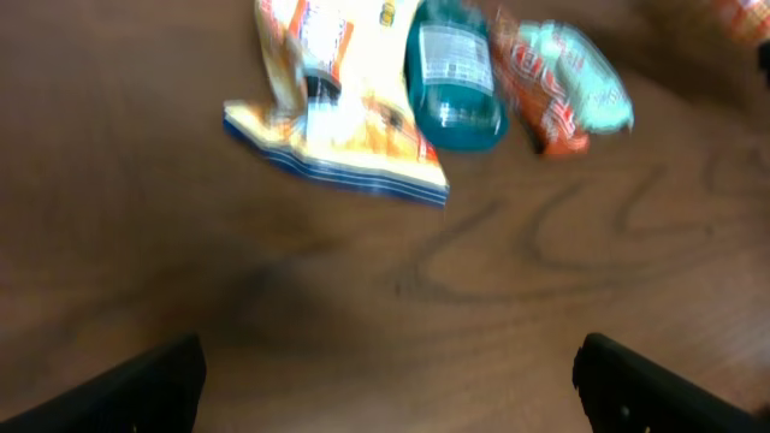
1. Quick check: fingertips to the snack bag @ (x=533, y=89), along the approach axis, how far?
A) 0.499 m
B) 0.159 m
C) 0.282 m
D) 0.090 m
C)
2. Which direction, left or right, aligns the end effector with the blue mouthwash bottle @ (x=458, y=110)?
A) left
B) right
B)
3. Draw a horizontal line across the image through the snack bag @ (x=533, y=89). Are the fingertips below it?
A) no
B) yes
B)
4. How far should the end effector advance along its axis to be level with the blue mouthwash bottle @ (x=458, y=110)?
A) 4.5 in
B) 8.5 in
B)
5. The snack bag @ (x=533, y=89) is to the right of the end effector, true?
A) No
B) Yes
B)
